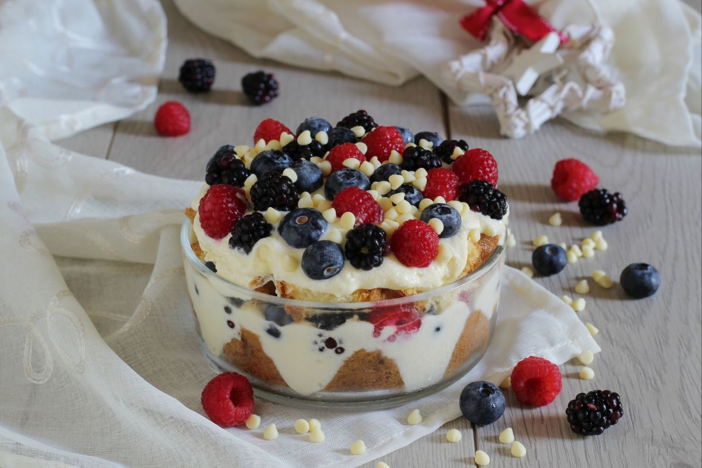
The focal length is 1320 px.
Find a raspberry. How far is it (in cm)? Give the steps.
Location: (228, 399)
Edge pixels: (224, 426), (231, 372)
Size in pixels = sqrt((231 - 224)**2 + (426 - 372)**2) = 54 px
Actual size ~ 2.1 cm
Depth = focal length * actual size / size in pixels = 1320 * 2.1 / 54 = 51.3 cm
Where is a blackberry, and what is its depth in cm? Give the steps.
Location: (594, 412)
Edge pixels: (568, 421), (620, 403)
Size in pixels = sqrt((620 - 568)**2 + (421 - 403)**2) = 55 px
Actual size ~ 2.2 cm
Depth = focal length * actual size / size in pixels = 1320 * 2.2 / 55 = 52.8 cm
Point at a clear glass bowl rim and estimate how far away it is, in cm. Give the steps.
Location: (332, 306)
Edge pixels: (189, 261), (489, 269)
Size in pixels = sqrt((489 - 189)**2 + (269 - 261)**2) = 300 px
Actual size ~ 11.5 cm
Depth = focal length * actual size / size in pixels = 1320 * 11.5 / 300 = 50.6 cm
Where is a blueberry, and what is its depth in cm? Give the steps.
Location: (302, 227)
Edge pixels: (279, 233), (326, 221)
Size in pixels = sqrt((326 - 279)**2 + (233 - 221)**2) = 49 px
Actual size ~ 1.8 cm
Depth = focal length * actual size / size in pixels = 1320 * 1.8 / 49 = 48.5 cm
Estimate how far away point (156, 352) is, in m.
0.553
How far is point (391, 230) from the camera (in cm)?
50.0
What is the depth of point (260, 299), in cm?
49.5
